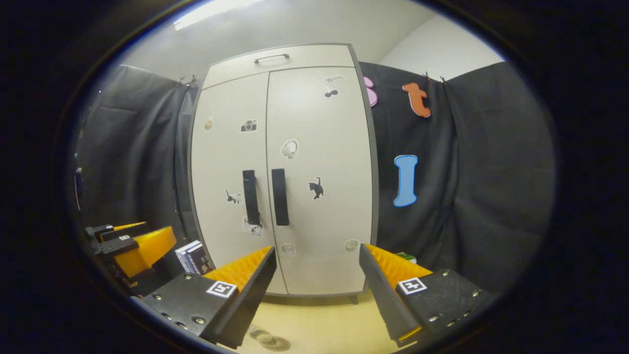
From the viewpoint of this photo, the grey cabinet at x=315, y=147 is 14.6 in away.
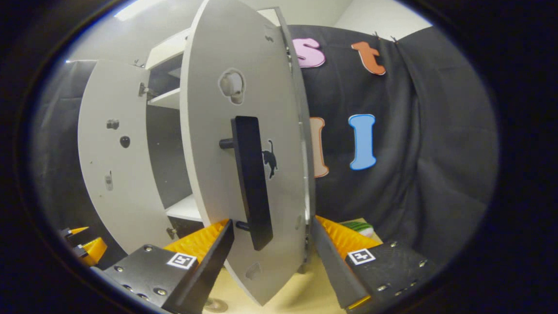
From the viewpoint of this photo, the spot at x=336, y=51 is 22.3 in away.
